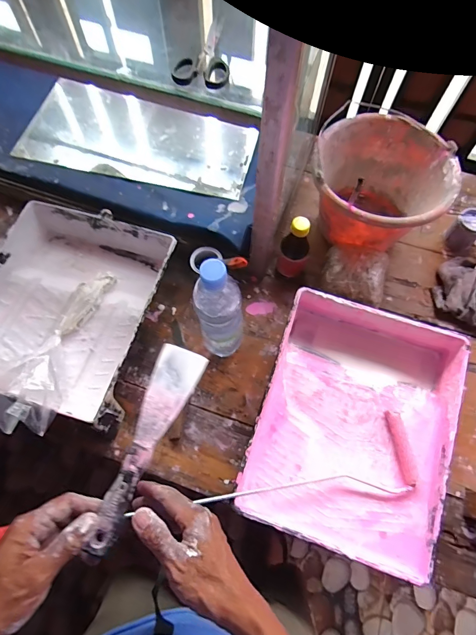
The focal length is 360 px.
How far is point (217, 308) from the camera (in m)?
0.513
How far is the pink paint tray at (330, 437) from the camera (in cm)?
56.5
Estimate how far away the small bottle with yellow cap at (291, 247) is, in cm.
64.8
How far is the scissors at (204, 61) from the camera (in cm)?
46.5
